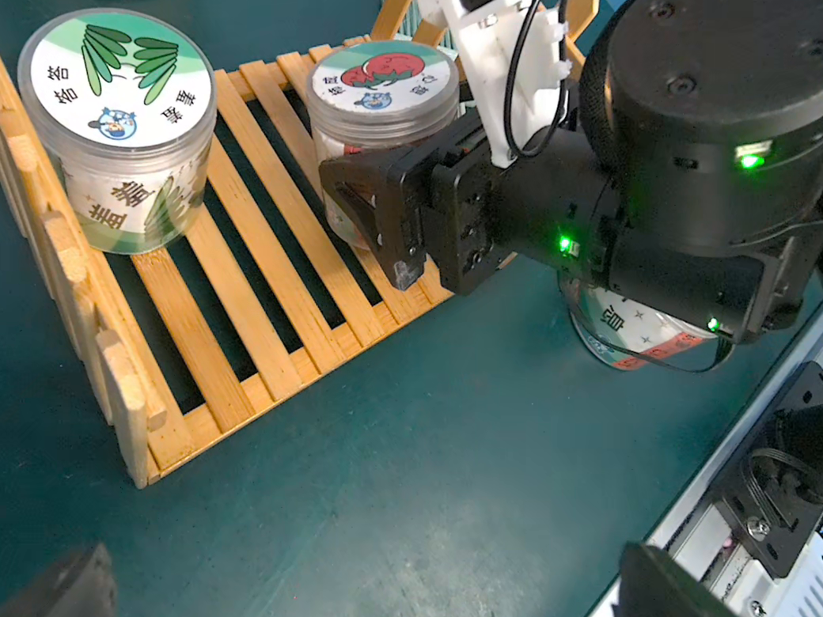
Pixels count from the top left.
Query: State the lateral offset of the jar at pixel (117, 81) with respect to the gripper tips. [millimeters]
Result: left 109
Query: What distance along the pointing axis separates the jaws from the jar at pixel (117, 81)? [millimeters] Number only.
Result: 181
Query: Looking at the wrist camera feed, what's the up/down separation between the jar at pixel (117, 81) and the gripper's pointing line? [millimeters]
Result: up 46
